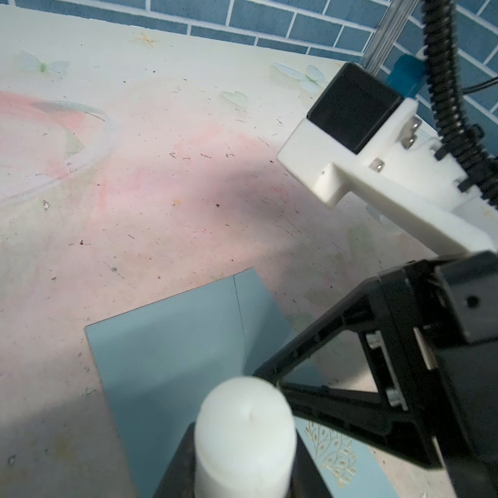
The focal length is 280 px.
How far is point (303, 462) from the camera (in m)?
0.073
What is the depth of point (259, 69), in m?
0.408
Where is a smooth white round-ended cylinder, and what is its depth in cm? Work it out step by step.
Position in the image: (245, 431)
Endpoints: (194, 437), (296, 437)
Apparent span = 296 - 194 = 102 px
Real span ≈ 2.7 cm
Depth = focal length · real span / apparent span = 280 · 2.7 / 102 = 7.4 cm
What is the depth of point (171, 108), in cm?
28.7
